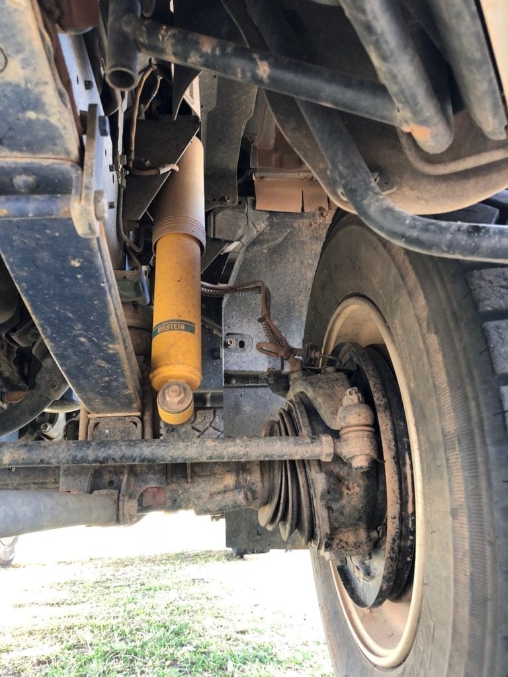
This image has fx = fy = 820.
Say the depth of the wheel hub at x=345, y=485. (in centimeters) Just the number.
111.5
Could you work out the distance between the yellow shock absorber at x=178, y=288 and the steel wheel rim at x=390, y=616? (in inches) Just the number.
21.3
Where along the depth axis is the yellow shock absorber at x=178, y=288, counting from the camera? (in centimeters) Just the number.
114.9
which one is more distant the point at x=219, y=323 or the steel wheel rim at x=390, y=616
point at x=219, y=323
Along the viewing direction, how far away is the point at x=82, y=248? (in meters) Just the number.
0.882
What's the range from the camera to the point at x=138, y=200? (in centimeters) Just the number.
119.3
